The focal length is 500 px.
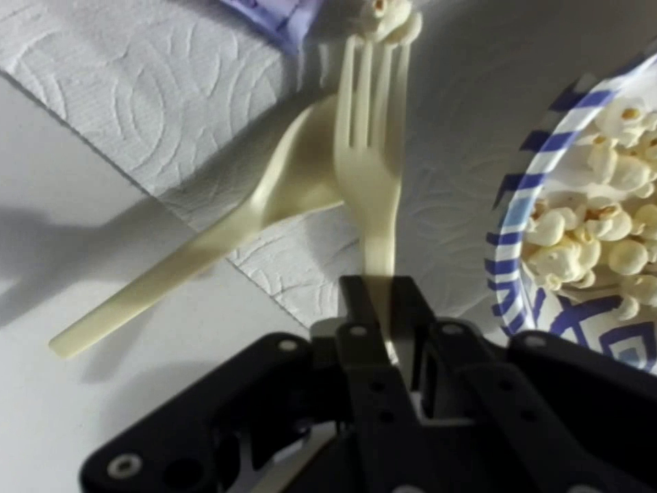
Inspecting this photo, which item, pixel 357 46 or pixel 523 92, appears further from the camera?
pixel 523 92

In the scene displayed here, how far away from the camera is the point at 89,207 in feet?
0.57

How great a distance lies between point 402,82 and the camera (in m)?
0.17

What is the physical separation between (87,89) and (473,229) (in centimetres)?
15.3

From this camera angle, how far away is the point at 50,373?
204 mm

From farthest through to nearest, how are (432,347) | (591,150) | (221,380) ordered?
(591,150)
(432,347)
(221,380)

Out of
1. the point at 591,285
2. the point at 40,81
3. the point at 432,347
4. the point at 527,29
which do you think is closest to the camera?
the point at 432,347

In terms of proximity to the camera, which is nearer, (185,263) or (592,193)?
(185,263)

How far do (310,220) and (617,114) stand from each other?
11.3 cm

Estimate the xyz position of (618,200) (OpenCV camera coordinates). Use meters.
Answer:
(0.116, -0.019, 0.212)

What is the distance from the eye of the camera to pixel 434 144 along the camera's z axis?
0.19 meters

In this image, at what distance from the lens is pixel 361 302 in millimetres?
147

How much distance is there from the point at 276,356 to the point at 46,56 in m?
0.12

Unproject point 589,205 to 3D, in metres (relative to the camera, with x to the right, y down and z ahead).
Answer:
(0.103, -0.016, 0.209)

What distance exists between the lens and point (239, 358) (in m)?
0.11

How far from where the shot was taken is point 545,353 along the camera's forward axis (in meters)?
0.12

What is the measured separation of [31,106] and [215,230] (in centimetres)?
7.1

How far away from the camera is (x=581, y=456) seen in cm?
8.0

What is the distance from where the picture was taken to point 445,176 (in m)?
0.20

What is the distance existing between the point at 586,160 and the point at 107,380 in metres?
0.21

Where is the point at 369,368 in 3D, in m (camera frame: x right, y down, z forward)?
(0.008, 0.025, 0.105)

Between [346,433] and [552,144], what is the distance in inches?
4.39

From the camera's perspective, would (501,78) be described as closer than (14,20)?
No
